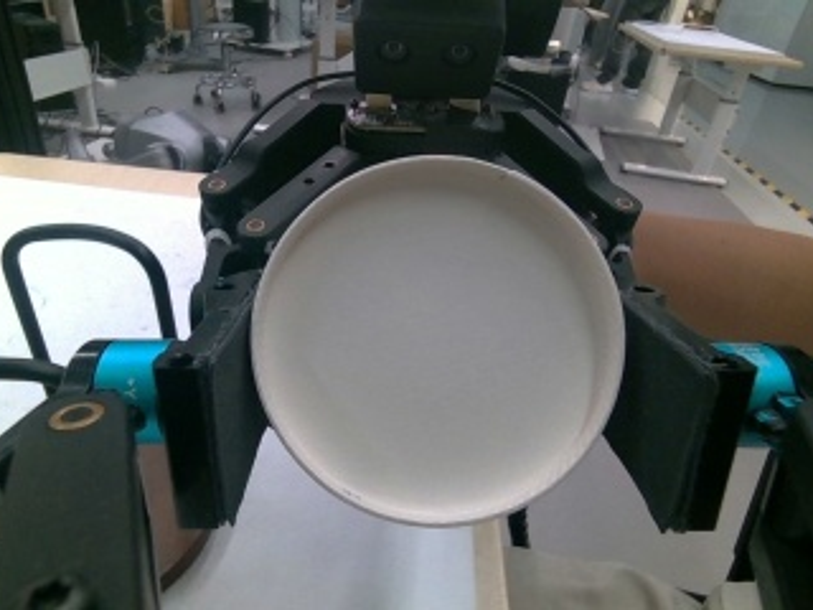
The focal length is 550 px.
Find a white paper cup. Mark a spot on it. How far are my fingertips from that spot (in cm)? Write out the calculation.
Where the fingertips would meet: at (425, 341), depth ≈ 11.4 cm
White paper cup: at (440, 334), depth ≈ 8.2 cm
Ahead = object depth - fingertip depth = 8.2 - 11.4 = -3.2 cm
Right of the fingertips ≈ 0.0 cm
Down from the fingertips ≈ -0.3 cm
Total distance = sqrt(ahead^2 + right^2 + down^2) = sqrt((-3.2)^2 + 0.0^2 + (-0.3)^2) = 3.2 cm
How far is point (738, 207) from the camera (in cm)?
247.6
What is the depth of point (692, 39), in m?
2.815
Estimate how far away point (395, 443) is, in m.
0.080
